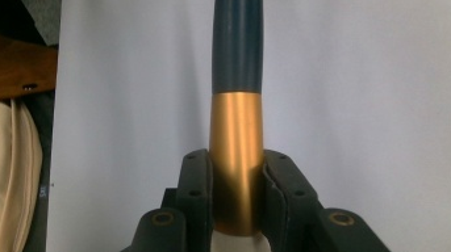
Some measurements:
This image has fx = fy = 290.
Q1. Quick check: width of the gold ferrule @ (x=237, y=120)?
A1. around 0.6 inches

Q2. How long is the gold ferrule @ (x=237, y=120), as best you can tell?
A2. around 1.5 inches

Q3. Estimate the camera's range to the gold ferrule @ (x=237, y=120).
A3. around 3.1 inches

